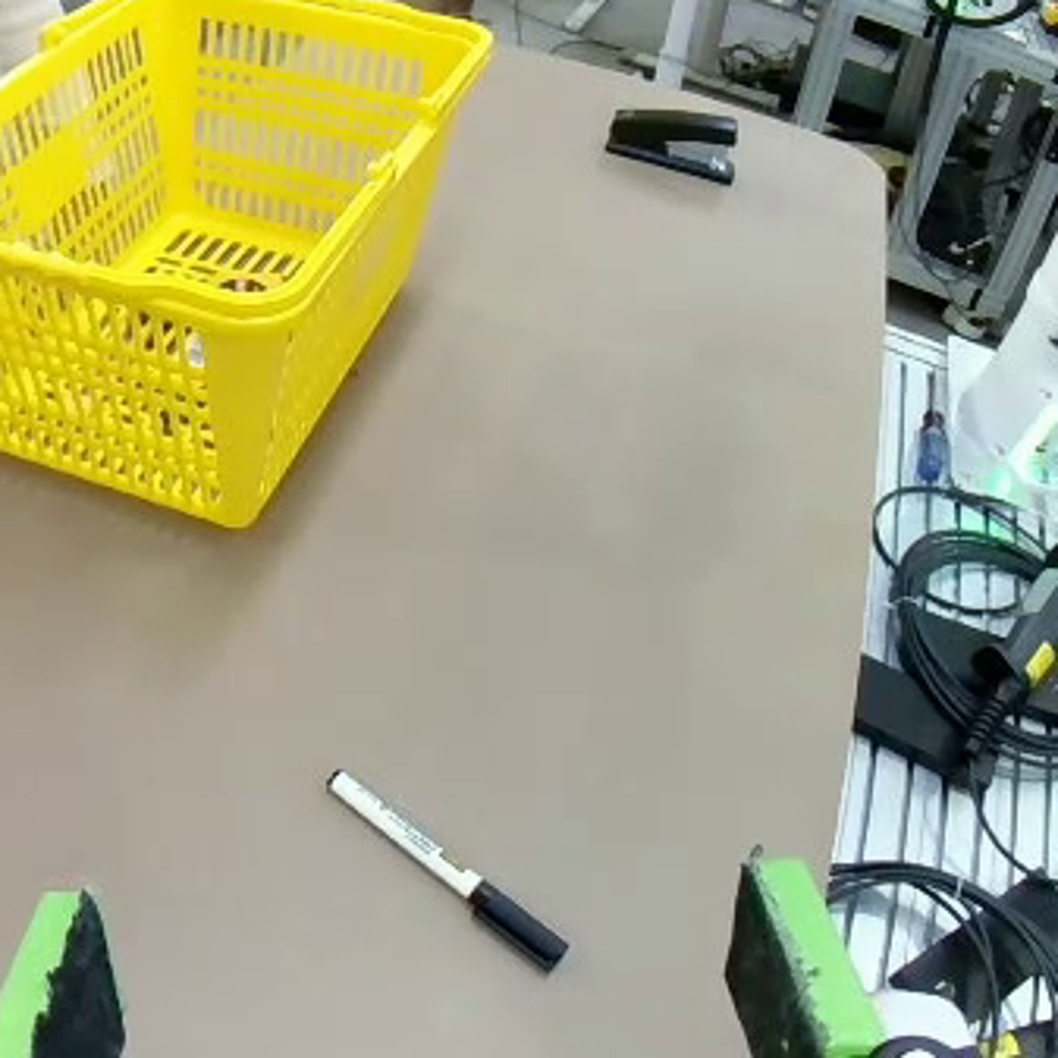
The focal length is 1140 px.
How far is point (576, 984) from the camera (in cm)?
47.8
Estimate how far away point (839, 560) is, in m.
0.661
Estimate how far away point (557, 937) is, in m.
0.484
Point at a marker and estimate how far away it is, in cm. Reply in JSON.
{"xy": [494, 905], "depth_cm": 49.2}
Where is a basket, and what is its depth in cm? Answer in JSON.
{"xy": [145, 237], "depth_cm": 79.7}
